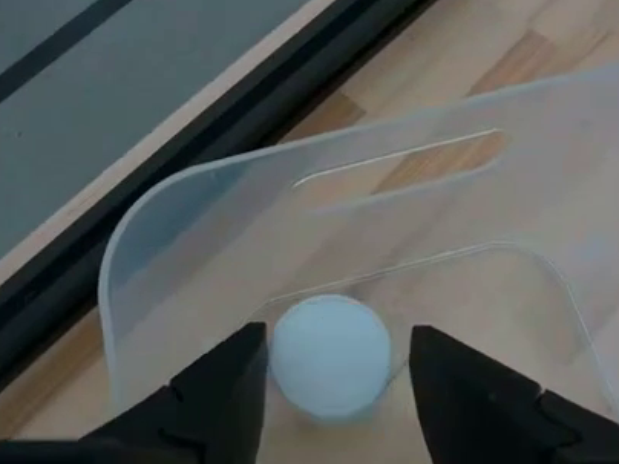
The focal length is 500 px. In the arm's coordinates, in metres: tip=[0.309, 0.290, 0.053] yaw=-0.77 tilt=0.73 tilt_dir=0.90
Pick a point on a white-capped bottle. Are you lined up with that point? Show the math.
White-capped bottle: pixel (330, 354)
Where the gripper would land if it went straight down: (348, 353)
Error right in the picture ~ -0.004 m
Error up in the picture ~ -0.002 m
Picture right, in the arm's axes = (cos(yaw), sin(yaw)) = (cos(-0.77), sin(-0.77)) = (0.718, -0.696)
Picture up, in the arm's axes = (-sin(yaw), cos(yaw)) = (0.696, 0.718)
Move = error right * picture right + error up * picture up = -0.004 * (0.718, -0.696) + (-0.002) * (0.696, 0.718) = (-0.004, 0.001) m
Target = tip + move = (0.309, 0.290) + (-0.004, 0.001) = (0.305, 0.291) m
Length of the move = sqrt((-0.004)**2 + 0.001**2) = 0.004 m
Lined up (within 0.02 m)? 0.004 < 0.02, so yes
